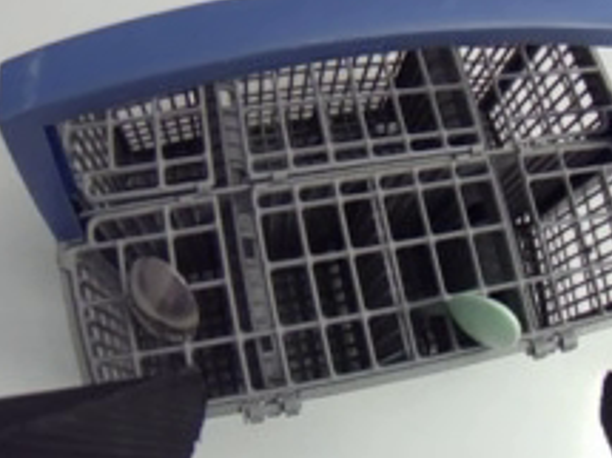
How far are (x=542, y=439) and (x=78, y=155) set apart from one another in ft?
0.88

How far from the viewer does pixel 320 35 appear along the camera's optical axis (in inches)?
5.10

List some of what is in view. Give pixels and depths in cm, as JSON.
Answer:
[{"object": "round-ended utensil", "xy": [166, 288], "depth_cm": 19.3}, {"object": "basket", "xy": [371, 189], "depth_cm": 22.7}]

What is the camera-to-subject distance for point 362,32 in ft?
0.43

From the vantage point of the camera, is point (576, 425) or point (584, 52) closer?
point (584, 52)

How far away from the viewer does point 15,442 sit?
62 millimetres

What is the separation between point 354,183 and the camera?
0.747 feet

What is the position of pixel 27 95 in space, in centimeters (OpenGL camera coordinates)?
(-6.2, 2.9, -13.1)

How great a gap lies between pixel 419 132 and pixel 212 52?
0.427ft

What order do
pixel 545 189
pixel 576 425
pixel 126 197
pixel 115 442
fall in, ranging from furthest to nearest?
pixel 576 425 → pixel 545 189 → pixel 126 197 → pixel 115 442

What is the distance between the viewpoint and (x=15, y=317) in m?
0.32

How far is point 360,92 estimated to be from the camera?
0.795ft

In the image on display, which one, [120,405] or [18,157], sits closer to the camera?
[120,405]

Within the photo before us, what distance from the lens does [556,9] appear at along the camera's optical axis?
137 millimetres

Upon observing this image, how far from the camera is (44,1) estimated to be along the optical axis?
1.234 feet

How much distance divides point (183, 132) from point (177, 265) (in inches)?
1.96

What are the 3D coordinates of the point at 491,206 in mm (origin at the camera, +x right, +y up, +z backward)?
(67, 8, -229)
